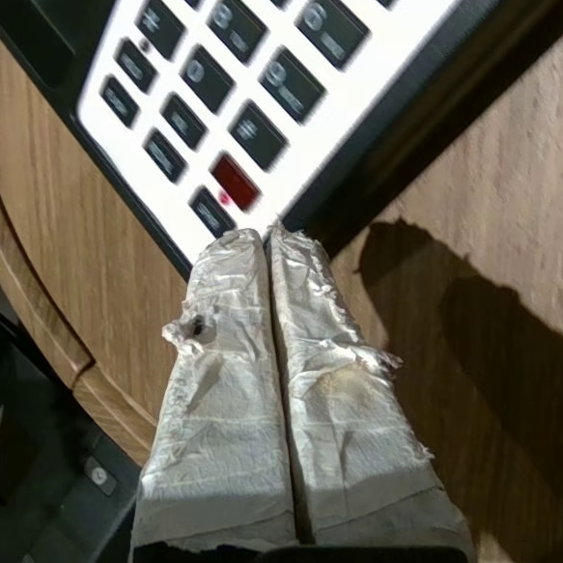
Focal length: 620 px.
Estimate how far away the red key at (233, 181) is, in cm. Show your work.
Physical size ≈ 1.4 cm
Edge pixels: (217, 162), (253, 204)
Size in the image = √((253 - 217)² + (204 - 162)²) = 55 px
Depth = focal length · physical size / size in the image = 620 · 1.4 / 55 = 15.8 cm
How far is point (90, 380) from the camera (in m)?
0.25
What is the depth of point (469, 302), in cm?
16.9
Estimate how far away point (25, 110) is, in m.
0.26
